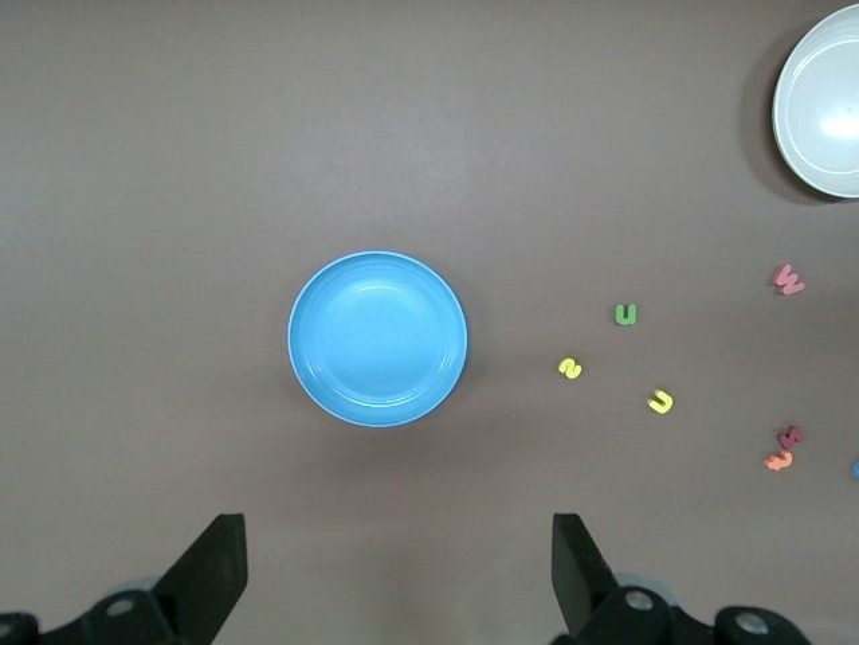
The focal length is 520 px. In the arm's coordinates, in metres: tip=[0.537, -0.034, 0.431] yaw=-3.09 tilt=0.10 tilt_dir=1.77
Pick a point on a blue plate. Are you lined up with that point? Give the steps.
Blue plate: pixel (377, 335)
Spot straight below the gripper: (419, 313)
Error right in the picture ≈ -0.047 m
Error up in the picture ≈ -0.024 m
Picture right, in the arm's axes = (cos(yaw), sin(yaw)) = (cos(-3.09), sin(-3.09)) = (-0.999, -0.052)
Picture up, in the arm's axes = (-sin(yaw), cos(yaw)) = (0.052, -0.999)
Move = error right × picture right + error up × picture up = -0.047 × (-0.999, -0.052) + (-0.024) × (0.052, -0.999) = (0.046, 0.026) m
Target = tip + move = (0.537, -0.034) + (0.046, 0.026) = (0.583, -0.008) m
Distance to move = √(0.046² + 0.026²) = 0.053 m
Lined up (within 0.02 m)? 0.053 ≥ 0.02, so no
